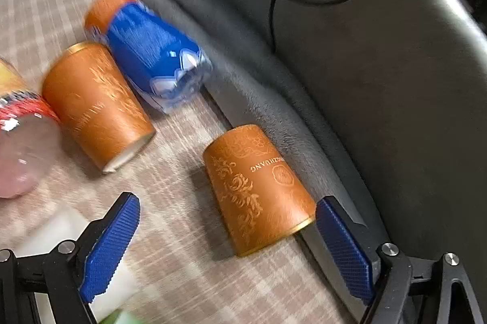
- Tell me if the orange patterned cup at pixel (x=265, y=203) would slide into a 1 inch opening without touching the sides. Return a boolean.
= False
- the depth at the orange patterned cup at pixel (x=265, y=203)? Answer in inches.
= 6.0
